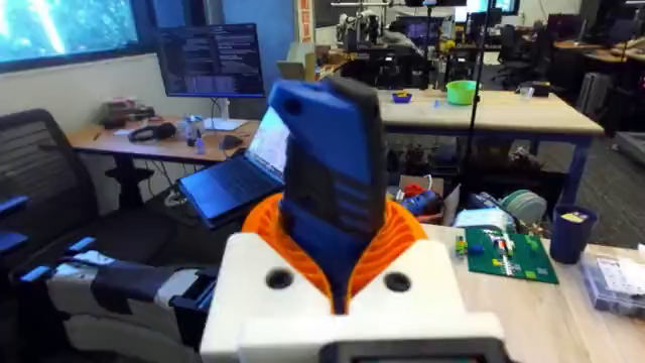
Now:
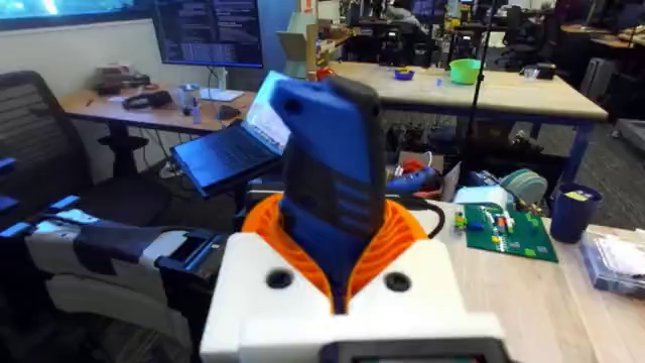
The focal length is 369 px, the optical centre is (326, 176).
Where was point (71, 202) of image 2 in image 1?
[87, 244]
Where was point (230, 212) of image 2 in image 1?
hidden
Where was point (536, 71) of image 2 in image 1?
[531, 89]
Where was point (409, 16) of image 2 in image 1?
[405, 39]
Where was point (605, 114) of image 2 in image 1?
[601, 130]
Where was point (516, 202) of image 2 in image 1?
[516, 223]
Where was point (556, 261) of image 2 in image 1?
[557, 283]
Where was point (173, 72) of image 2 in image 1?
[177, 104]
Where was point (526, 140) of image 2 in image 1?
[525, 157]
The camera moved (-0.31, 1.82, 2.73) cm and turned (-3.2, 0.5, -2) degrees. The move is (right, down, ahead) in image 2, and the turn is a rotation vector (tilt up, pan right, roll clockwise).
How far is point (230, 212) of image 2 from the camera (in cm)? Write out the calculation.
Same point in image 1: hidden, so can't triangulate
Depth ≈ 240.5 cm
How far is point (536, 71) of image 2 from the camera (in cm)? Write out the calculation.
Same point in image 1: (531, 89)
Lens distortion: small
Without the rotation = (531, 89) rotated by (3.2, -0.5, 2) degrees = (533, 75)
Parallax in y = 75 − 71 = 4 px, too small to triangulate
Depth ≈ 251.9 cm
